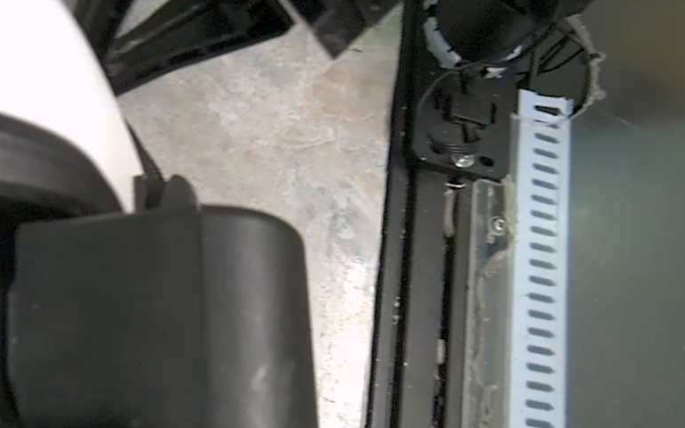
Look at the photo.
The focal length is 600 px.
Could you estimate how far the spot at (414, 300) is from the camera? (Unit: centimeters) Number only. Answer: 38.2
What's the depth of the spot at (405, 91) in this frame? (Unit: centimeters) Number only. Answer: 42.9
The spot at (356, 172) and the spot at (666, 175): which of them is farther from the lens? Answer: spot at (666, 175)
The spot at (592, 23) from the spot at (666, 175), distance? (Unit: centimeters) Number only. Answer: 11.5
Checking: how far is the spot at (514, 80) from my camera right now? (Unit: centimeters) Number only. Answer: 44.7
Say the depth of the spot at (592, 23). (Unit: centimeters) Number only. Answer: 49.4
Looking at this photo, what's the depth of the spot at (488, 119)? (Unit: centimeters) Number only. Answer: 42.1
